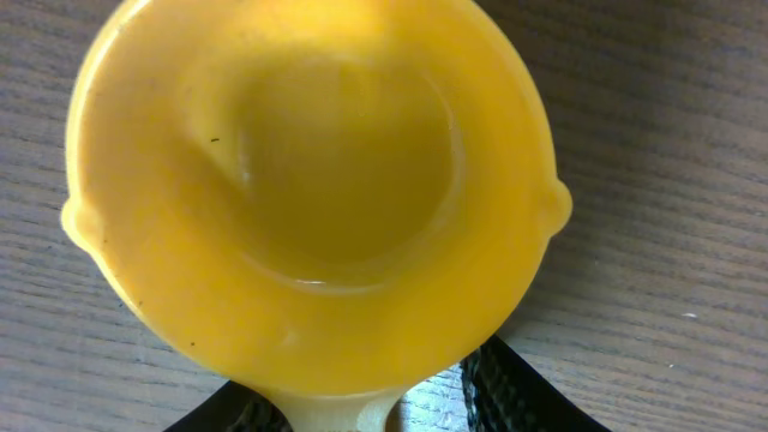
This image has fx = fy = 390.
<question>Which gripper-frame move puts the fingers right at the yellow scoop?</question>
<answer>0.5 inches left, 1.5 inches up, 0.2 inches forward</answer>
